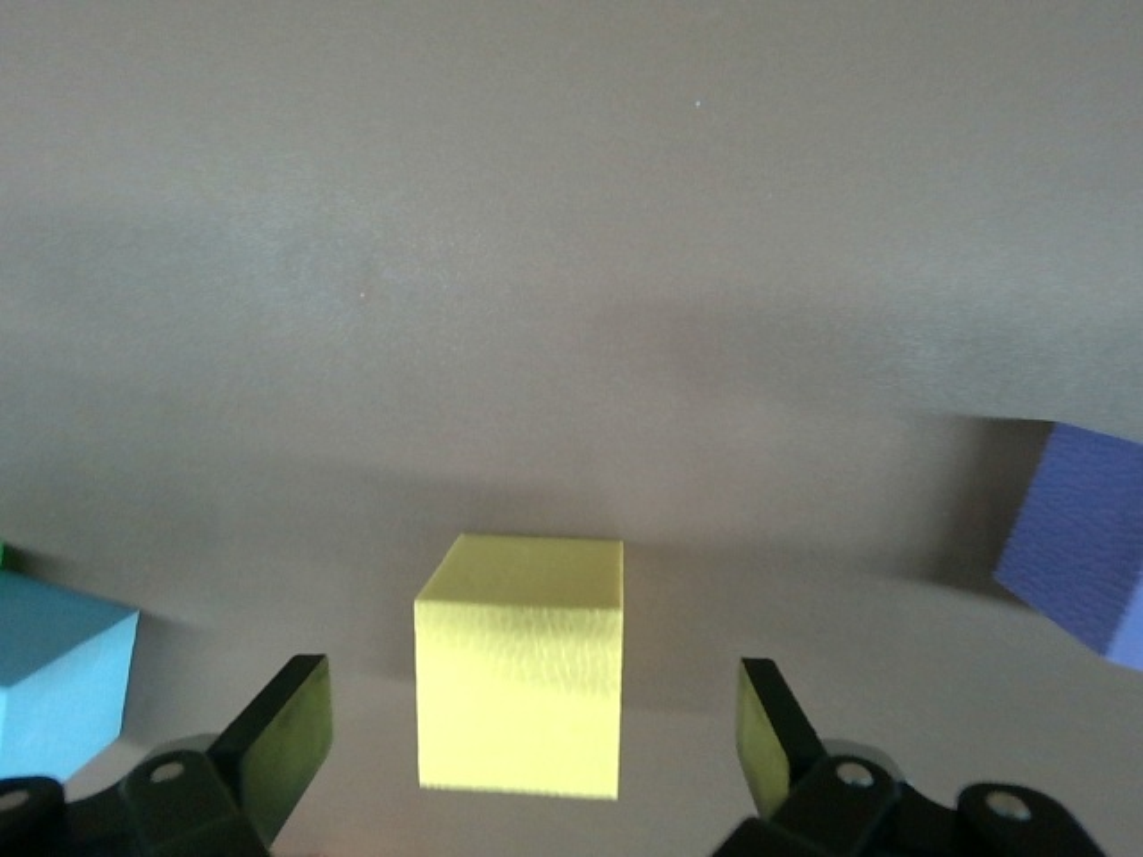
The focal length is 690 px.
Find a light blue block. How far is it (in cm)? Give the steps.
Position in the image: (58, 675)
Endpoints: (69, 591), (69, 777)
Span in the image = 777 - 591 = 186 px
True span ~ 6.9 cm
Depth = focal length * true span / span in the image = 690 * 6.9 / 186 = 25.6 cm
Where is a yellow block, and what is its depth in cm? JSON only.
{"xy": [520, 666], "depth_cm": 20.2}
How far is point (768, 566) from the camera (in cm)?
25.4
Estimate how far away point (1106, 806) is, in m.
0.26
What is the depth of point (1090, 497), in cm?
21.2
